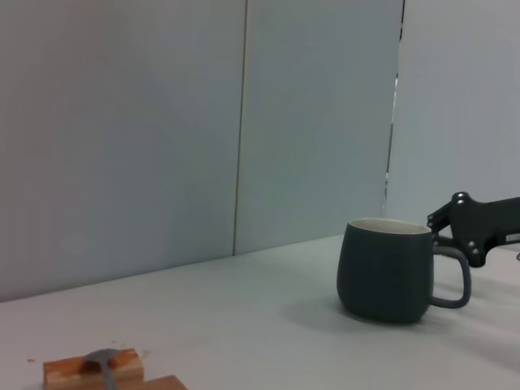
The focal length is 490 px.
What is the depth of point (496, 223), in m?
0.522
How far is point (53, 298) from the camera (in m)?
0.489
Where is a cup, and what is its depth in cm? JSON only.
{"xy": [385, 270], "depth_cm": 46.1}
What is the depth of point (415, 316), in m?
0.468
